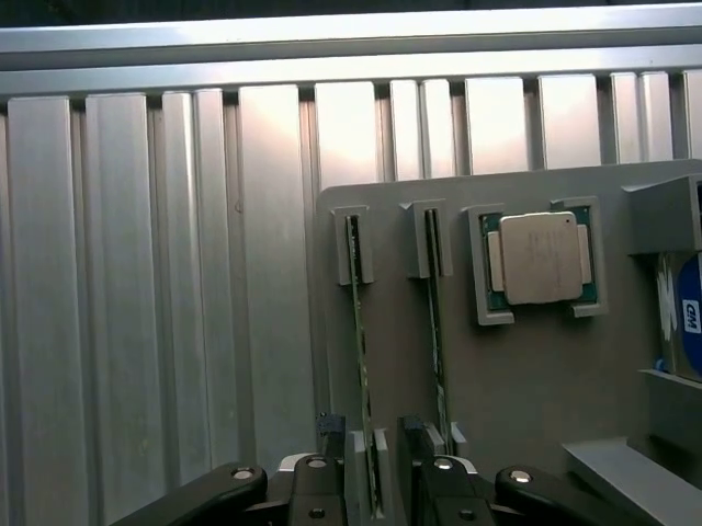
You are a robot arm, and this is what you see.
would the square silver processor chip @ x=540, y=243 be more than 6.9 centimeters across No.
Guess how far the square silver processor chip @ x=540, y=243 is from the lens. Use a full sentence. Along the camera's viewing axis, the square silver processor chip @ x=540, y=243 is 20.6 centimeters out.
